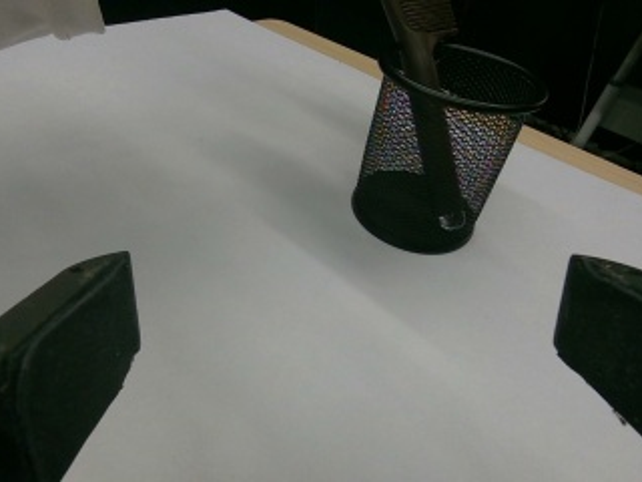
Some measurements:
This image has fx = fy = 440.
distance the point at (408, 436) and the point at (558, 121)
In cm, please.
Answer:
188.8 cm
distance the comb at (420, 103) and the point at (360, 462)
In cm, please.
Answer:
16.4 cm
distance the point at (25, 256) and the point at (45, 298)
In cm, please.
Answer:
19.3 cm
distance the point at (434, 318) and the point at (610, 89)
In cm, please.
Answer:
152.2 cm
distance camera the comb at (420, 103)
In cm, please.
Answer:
21.4 cm
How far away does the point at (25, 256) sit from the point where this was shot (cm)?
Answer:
22.2 cm
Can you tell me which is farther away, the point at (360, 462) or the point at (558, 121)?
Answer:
The point at (558, 121)
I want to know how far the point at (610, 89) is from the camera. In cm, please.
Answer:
138.8 cm
